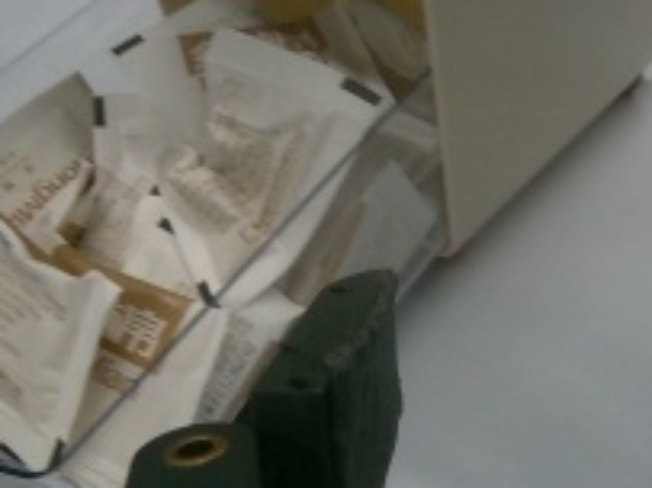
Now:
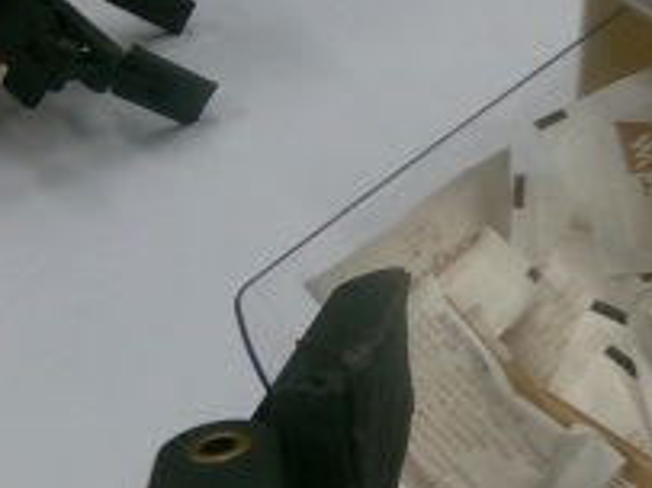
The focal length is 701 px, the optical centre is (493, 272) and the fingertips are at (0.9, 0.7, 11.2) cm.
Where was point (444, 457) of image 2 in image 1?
out of view
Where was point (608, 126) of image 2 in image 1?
[174, 40]
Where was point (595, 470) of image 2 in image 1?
[101, 303]
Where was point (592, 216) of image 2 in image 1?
[162, 119]
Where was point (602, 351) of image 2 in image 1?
[156, 224]
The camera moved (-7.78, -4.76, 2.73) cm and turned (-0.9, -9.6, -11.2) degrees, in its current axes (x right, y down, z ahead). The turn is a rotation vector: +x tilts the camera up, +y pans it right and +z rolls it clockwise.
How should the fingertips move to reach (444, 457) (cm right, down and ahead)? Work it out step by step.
Same point in image 1: out of view, so can't triangulate
Depth by eye ~ 15.2 cm
Right of the camera = (x - centre x) * depth / focal length = (444 - 493) * 15.2 / 701 = -1.1 cm
Down from the camera = (y - centre y) * depth / focal length = (457 - 272) * 15.2 / 701 = 4.0 cm
From the fingertips = (right, down, depth) - fingertips = (-1.1, 4.0, 15.2) - (0.9, 0.7, 11.2) = (-2.0, 3.3, 4.0) cm
Is that point where the fingertips would close? no
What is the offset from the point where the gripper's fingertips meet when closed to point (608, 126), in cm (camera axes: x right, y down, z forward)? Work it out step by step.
Same point in image 1: (174, 40)
Lens distortion: small
Corrected for the turn = (174, 40) rotated by (0.9, 9.6, 11.2) degrees = (353, -3)
Shift in x = 353 - 608 = -255 px
Pixels from centre = 353 - 493 = -140 px
Depth = (focal length * move right - pixels from centre * move ahead) / shift = (701 * (-7.78) - (-140) * 2.73) / (-255) = (-5453.78 - (-382.2)) / (-255) = -5071.58 / (-255) = 19.9 cm
Right of the camera = (x - centre x) * depth / focal length = (608 - 493) * 19.9 / 701 = 3.3 cm
Down from the camera = (y - centre y) * depth / focal length = (126 - 272) * 19.9 / 701 = -4.1 cm
From the fingertips = (right, down, depth) - fingertips = (3.3, -4.1, 19.9) - (0.9, 0.7, 11.2) = (2.4, -4.8, 8.7) cm
Is that point where the fingertips would close? no
